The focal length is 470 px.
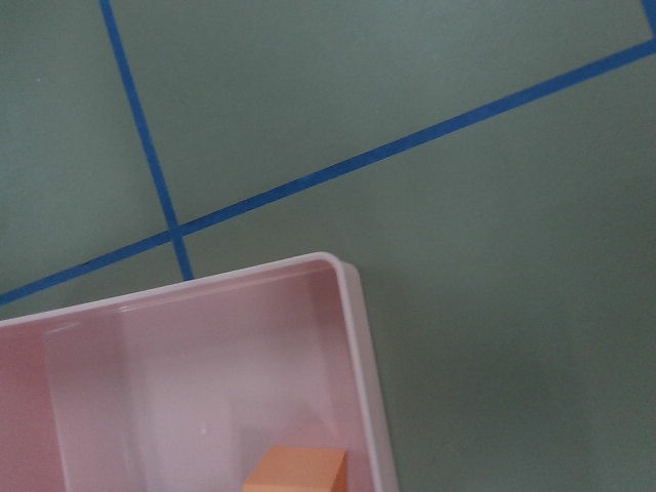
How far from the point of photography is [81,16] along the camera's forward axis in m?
0.428

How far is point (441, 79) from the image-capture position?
0.356 m

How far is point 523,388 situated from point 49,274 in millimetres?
424

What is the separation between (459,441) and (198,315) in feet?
0.743

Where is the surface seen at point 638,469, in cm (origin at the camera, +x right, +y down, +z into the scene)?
(21.2, 15.5, 32.1)

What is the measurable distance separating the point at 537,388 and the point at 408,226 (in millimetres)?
150

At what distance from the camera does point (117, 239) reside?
16.80 inches

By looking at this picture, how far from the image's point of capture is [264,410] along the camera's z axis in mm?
373

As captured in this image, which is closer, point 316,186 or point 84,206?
point 316,186

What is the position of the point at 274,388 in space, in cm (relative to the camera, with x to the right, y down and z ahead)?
(-4.2, 11.4, 37.1)

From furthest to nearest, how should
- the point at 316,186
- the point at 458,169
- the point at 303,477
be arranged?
1. the point at 316,186
2. the point at 458,169
3. the point at 303,477

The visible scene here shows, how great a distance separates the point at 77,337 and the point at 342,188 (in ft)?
0.887

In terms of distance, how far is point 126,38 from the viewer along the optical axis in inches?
16.37

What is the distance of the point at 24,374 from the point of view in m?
0.397

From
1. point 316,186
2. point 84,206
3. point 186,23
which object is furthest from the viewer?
point 84,206

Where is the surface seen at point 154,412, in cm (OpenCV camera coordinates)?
(-14.8, 14.3, 40.1)

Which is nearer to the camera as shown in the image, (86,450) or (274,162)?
(274,162)

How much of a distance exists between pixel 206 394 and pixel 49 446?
0.152 meters

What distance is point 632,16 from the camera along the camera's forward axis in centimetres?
31.8

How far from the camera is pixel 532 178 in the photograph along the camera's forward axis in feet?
1.115

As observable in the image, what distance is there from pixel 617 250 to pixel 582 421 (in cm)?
12.3

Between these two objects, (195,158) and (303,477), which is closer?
(303,477)

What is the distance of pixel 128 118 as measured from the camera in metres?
0.422
